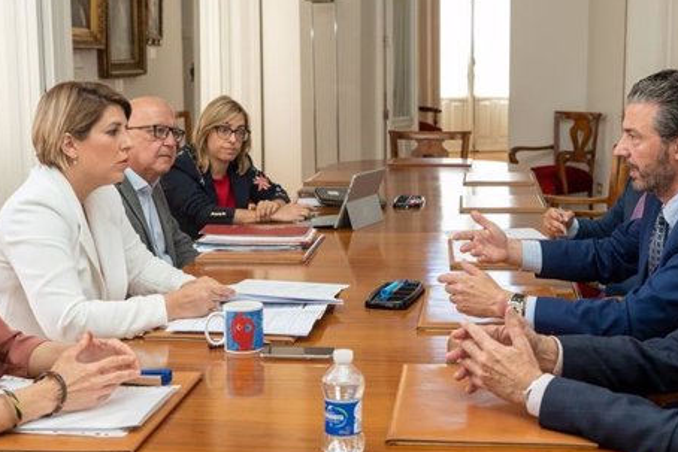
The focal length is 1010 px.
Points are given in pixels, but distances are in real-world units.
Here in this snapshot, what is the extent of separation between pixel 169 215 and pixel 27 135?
4.11 feet

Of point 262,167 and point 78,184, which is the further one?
point 262,167

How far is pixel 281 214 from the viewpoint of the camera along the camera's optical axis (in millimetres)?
4164

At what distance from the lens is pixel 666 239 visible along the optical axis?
8.34ft

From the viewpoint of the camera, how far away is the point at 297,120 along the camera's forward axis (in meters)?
8.55

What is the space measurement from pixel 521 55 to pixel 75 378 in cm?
778

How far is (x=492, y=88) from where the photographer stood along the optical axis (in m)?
13.5

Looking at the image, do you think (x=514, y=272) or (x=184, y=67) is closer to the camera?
(x=514, y=272)

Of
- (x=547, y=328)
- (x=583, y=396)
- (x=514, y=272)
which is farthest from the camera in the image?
(x=514, y=272)

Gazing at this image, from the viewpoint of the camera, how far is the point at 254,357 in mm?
2141

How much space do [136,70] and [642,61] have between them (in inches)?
135

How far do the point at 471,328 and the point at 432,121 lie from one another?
439 inches

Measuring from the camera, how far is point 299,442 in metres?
1.64

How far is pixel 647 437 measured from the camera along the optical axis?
155 cm

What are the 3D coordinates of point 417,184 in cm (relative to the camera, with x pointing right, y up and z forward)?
(42, 22, 535)

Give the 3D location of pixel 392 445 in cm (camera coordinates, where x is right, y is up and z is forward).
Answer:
(9, -35, 161)

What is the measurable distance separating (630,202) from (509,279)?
1209mm

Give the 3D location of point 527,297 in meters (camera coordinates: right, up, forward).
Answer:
(0.45, -0.17, 2.38)

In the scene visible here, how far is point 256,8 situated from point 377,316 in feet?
20.4

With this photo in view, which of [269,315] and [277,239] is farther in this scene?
[277,239]

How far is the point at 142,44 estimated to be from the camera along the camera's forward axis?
6.98 metres

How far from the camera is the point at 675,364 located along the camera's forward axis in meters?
2.02

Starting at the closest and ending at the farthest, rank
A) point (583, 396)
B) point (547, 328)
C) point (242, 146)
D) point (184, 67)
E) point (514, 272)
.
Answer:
point (583, 396), point (547, 328), point (514, 272), point (242, 146), point (184, 67)
